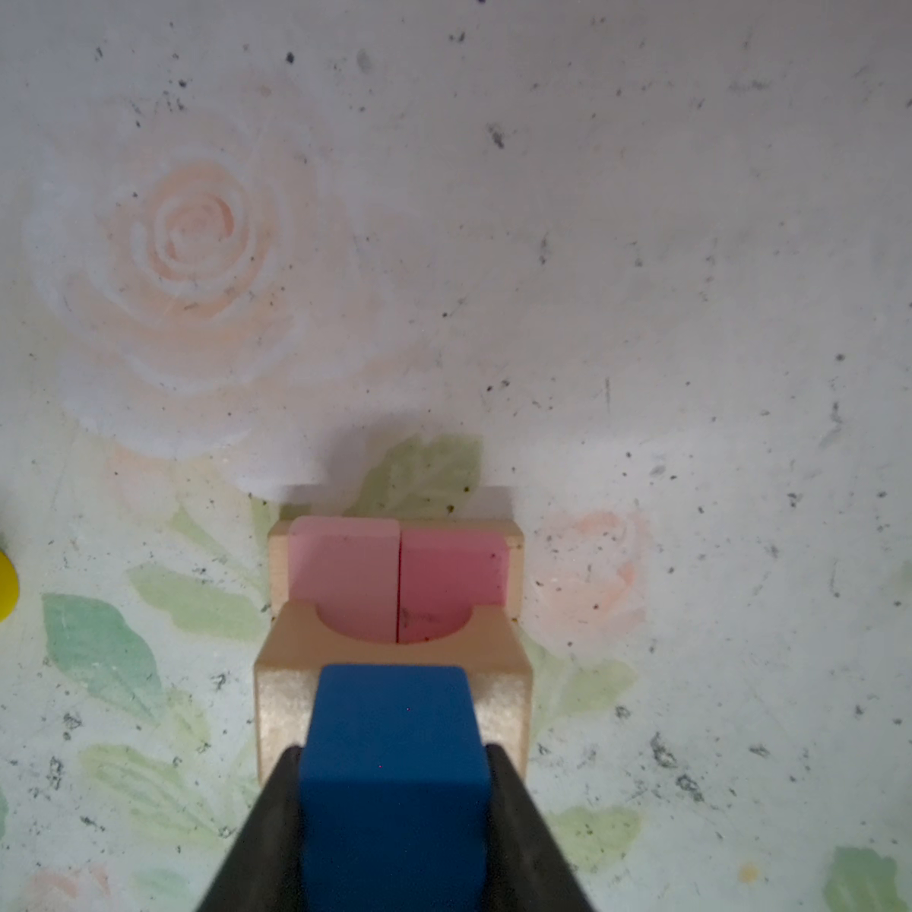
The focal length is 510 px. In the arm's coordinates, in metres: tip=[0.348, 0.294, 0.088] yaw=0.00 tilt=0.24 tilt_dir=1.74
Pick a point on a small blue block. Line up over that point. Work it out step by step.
Small blue block: at (394, 764)
Where the gripper would land: (387, 776)
Offset right in the image ≈ 0.002 m
Offset up in the image ≈ 0.012 m
Image right, in the arm's axes = (cos(yaw), sin(yaw)) = (cos(0.00), sin(0.00)) = (1.000, 0.000)
Image up, in the arm's axes = (-sin(yaw), cos(yaw)) = (0.000, 1.000)
Move = offset right * image right + offset up * image up = 0.002 * (1.000, 0.000) + 0.012 * (0.000, 1.000) = (0.002, 0.012) m
Target = tip + move = (0.348, 0.294) + (0.002, 0.012) = (0.350, 0.306) m
Length of the move = sqrt(0.002^2 + 0.012^2) = 0.012 m
Lined up to begin with (within 0.02 m)? 0.012 < 0.02, so yes
